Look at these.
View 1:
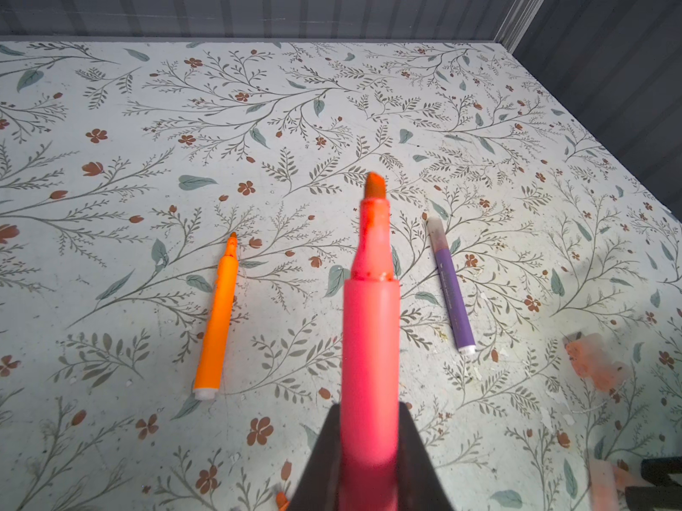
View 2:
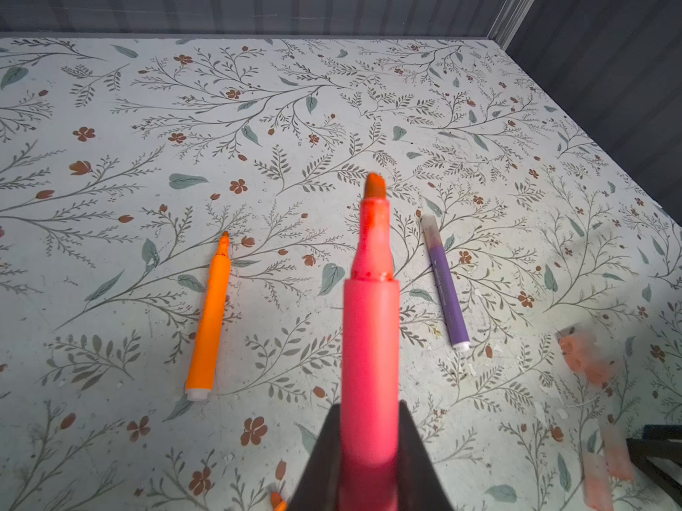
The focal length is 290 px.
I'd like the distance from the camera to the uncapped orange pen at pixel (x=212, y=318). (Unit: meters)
Close to 0.216 meters.
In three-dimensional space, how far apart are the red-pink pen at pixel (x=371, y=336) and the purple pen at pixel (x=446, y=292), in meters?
Looks like 0.216 meters.
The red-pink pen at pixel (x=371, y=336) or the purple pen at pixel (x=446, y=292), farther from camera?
the purple pen
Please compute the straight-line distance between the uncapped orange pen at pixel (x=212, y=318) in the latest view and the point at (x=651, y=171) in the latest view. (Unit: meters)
0.716 meters
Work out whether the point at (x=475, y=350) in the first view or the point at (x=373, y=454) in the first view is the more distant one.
The point at (x=475, y=350) in the first view.
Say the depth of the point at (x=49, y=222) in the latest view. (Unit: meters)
0.244 meters, roughly.
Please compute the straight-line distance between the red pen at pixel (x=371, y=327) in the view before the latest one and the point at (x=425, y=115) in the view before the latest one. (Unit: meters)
Just about 0.417 meters.
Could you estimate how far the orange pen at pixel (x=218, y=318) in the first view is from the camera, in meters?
Depth: 0.218 meters.
